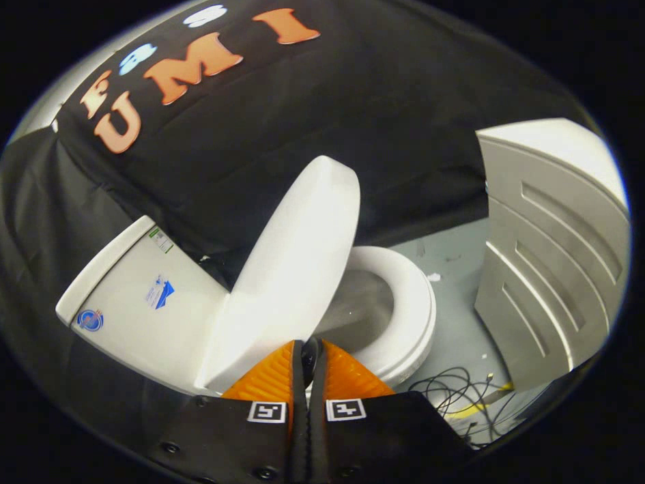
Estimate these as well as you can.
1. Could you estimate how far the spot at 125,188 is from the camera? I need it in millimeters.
About 816 mm.
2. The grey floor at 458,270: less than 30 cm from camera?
No.
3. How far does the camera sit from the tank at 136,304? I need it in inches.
Approximately 11.3 in.
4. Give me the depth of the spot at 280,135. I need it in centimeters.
Approximately 72.6 cm.
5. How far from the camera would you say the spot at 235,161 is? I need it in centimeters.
78.5 cm or so.
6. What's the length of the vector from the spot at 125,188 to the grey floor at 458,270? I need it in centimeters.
roughly 155.0 cm
